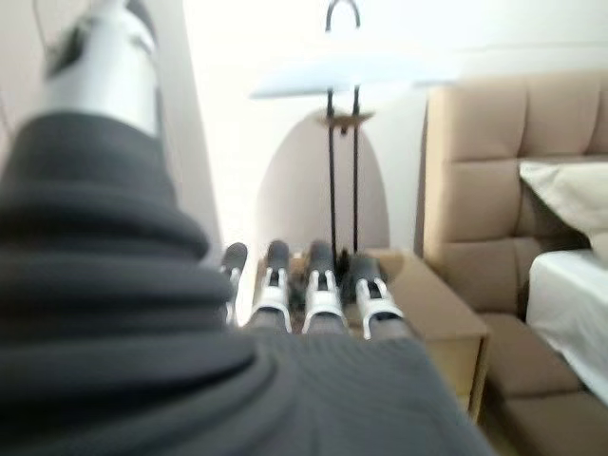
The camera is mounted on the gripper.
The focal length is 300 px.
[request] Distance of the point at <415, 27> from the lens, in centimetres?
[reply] 71.4
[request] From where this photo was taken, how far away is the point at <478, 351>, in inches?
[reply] 21.0
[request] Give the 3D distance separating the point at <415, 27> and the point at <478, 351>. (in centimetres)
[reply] 70.2
